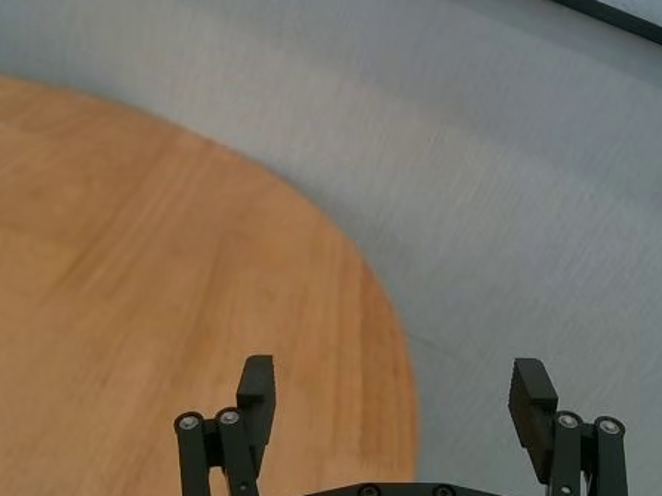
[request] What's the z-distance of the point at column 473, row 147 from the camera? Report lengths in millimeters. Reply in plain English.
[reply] The distance between the lens and the point at column 473, row 147 is 523 mm.
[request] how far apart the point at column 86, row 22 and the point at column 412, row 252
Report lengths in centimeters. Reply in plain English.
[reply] The segment joining the point at column 86, row 22 and the point at column 412, row 252 has a length of 40.3 cm.
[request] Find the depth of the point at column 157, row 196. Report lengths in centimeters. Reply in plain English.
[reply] The estimated depth of the point at column 157, row 196 from the camera is 48.2 cm.
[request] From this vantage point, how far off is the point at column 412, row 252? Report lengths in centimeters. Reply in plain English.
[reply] The z-distance from the camera to the point at column 412, row 252 is 59.0 cm.
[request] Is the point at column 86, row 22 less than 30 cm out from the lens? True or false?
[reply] false
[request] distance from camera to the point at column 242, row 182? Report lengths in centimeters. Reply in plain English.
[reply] The point at column 242, row 182 appears at a camera distance of 54.6 cm.
